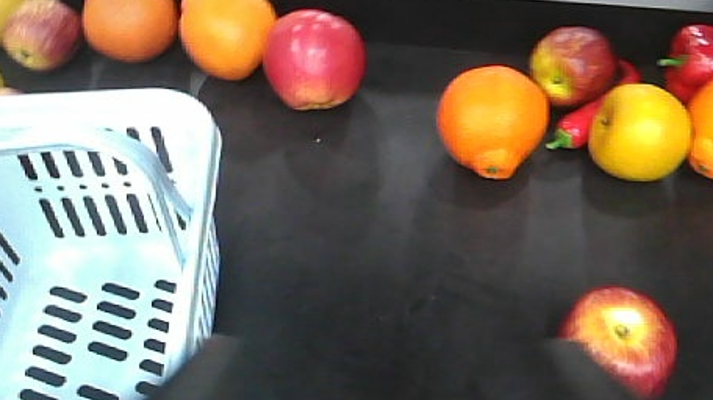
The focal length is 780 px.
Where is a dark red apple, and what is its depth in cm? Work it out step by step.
Position in the image: (624, 332)
Edge pixels: (580, 297), (671, 368)
Apparent size = sqrt((671 - 580)^2 + (368 - 297)^2) = 115 px
True size ≈ 7.1 cm
Distance from the camera = focal length * true size / apparent size = 780 * 7.1 / 115 = 48.2 cm
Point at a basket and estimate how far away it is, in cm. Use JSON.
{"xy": [58, 253], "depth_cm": 62.3}
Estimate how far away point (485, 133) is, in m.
0.638
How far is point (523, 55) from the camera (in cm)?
79.9
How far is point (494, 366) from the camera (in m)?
0.561
